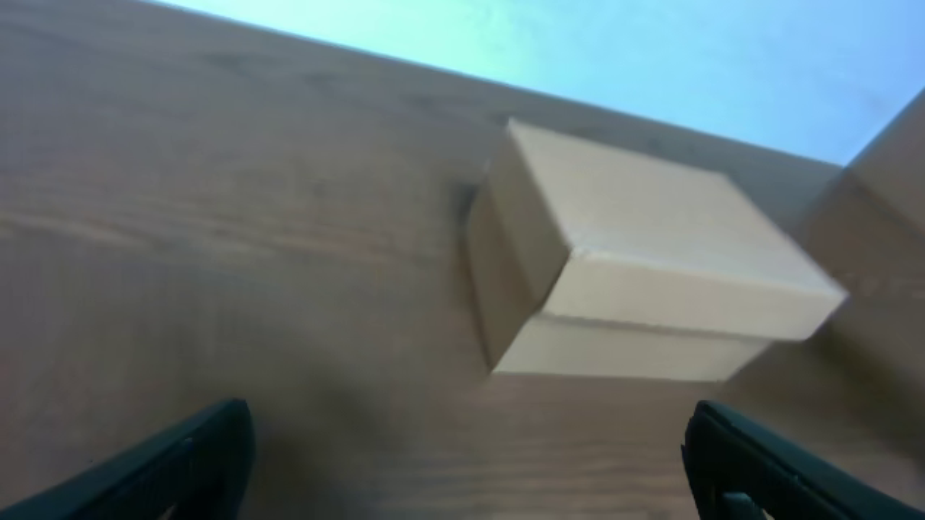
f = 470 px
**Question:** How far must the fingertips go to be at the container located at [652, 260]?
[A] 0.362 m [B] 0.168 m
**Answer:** [B] 0.168 m

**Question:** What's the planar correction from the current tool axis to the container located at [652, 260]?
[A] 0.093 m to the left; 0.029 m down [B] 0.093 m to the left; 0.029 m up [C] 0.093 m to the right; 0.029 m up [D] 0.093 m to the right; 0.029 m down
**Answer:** [D] 0.093 m to the right; 0.029 m down

